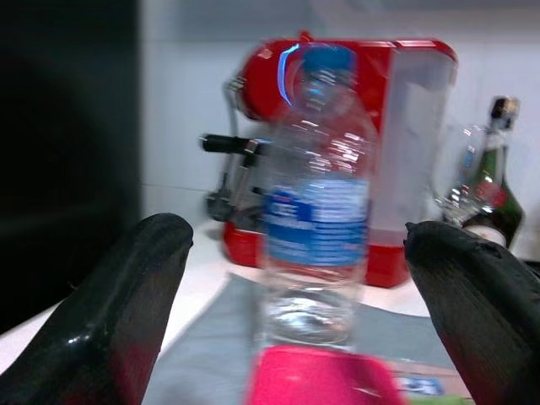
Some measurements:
Looking at this photo, what's the depth of the spot at x=426, y=82? Answer in centimetres. No need to be exact.
34 centimetres
Looking at this photo, what's the depth of the spot at x=293, y=365? Answer in centimetres. No need to be exact.
15 centimetres
Looking at this photo, what's the depth of the spot at x=310, y=245? Answer in centimetres. No need to be exact.
17 centimetres
Looking at this photo, what's the depth of the spot at x=350, y=275? Answer in centimetres. No need to be exact.
18 centimetres
Looking at this photo, what's the depth of the spot at x=311, y=124? Answer in centimetres. No need to be exact.
17 centimetres
Looking at this photo, what's the depth of the spot at x=129, y=266? Answer in centimetres. No need to be exact.
7 centimetres
So how far away from us is the spot at x=159, y=286 in this picture? Answer in centimetres. No need to be exact.
8 centimetres
